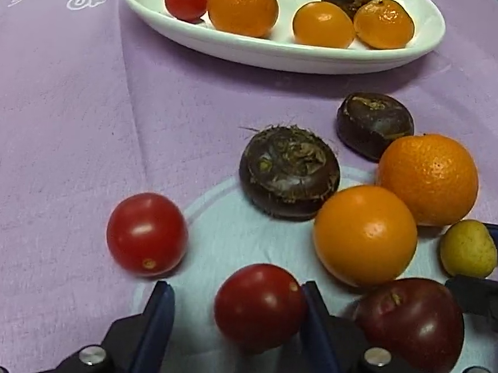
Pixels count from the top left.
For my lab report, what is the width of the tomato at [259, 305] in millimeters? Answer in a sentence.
I'd estimate 28 millimeters.

